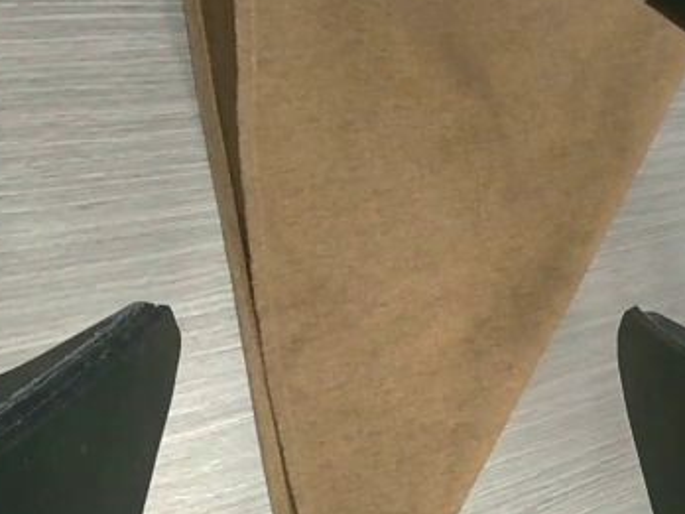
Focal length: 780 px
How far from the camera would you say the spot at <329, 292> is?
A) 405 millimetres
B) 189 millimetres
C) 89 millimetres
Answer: A) 405 millimetres
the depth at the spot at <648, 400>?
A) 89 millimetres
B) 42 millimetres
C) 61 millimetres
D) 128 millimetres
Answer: D) 128 millimetres
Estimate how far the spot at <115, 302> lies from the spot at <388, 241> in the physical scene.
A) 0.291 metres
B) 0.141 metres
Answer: B) 0.141 metres
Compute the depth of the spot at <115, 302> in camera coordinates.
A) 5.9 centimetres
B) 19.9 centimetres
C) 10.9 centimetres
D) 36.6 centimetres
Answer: D) 36.6 centimetres
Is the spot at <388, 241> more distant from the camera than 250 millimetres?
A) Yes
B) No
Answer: A) Yes
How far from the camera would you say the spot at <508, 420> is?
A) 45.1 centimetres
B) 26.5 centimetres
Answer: A) 45.1 centimetres
